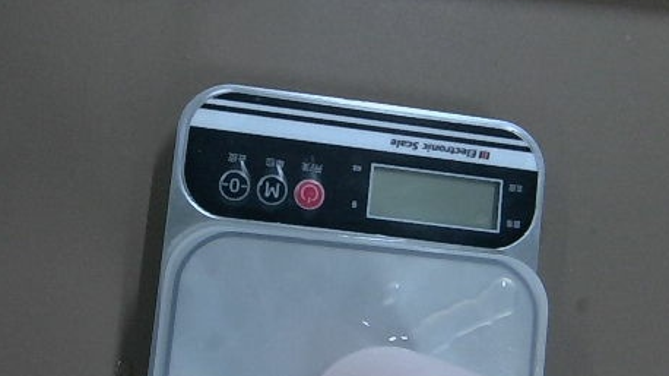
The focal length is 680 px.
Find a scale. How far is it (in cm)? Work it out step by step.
Location: (339, 227)
Endpoints: (159, 308), (543, 354)
Apparent span = √((543 − 159)² + (354 − 308)²) = 387 px
Real span ≈ 14.3 cm
Depth = focal length × real span / apparent span = 680 × 14.3 / 387 = 25.1 cm
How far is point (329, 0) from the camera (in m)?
0.288
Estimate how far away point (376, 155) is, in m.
0.266
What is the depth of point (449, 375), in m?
0.203
